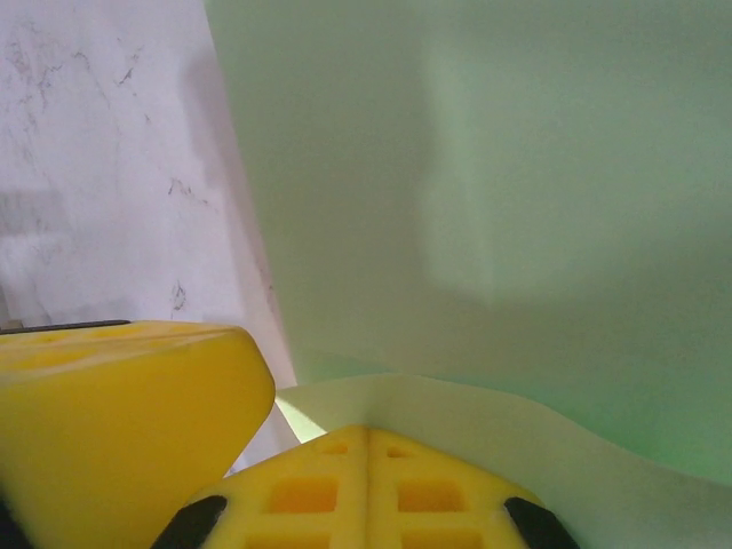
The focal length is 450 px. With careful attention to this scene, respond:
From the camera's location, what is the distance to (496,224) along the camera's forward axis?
6.3 cm

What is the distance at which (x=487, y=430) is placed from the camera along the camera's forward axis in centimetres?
7.2

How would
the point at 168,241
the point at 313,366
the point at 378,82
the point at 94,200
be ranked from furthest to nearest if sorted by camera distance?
the point at 94,200 > the point at 168,241 > the point at 313,366 > the point at 378,82

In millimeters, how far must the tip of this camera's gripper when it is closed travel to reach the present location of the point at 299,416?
26

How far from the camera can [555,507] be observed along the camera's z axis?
0.215 ft

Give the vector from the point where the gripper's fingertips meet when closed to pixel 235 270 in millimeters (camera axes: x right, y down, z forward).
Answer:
(-35, -38, 25)

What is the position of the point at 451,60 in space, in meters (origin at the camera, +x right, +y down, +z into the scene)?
(0.012, -0.030, 0.062)

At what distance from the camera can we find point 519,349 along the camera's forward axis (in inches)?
2.56

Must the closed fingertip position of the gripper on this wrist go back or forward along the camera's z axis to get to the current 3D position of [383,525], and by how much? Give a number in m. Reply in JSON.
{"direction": "back", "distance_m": 0.036}

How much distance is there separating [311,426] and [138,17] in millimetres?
121

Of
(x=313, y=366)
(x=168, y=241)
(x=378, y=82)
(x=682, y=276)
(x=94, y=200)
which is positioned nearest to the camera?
(x=682, y=276)

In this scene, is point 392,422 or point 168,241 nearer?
point 392,422

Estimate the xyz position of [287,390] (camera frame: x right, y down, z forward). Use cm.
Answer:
(-2.0, 2.8, 11.3)

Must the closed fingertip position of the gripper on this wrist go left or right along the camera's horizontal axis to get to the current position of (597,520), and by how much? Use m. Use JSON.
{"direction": "right", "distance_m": 0.031}

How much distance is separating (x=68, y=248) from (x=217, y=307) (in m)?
0.164

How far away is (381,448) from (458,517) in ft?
0.074

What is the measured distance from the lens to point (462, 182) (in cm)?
6.5

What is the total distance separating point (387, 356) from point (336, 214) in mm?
28

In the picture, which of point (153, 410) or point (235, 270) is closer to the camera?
point (153, 410)

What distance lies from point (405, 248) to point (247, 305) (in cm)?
5.7

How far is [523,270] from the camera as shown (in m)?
0.062

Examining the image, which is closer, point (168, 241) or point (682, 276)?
point (682, 276)

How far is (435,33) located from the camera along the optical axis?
0.063m

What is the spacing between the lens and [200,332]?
0.083m

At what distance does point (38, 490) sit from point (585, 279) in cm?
7.1

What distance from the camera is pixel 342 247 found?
0.087 meters

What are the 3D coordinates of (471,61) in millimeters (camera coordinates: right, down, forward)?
(14, -29, 60)
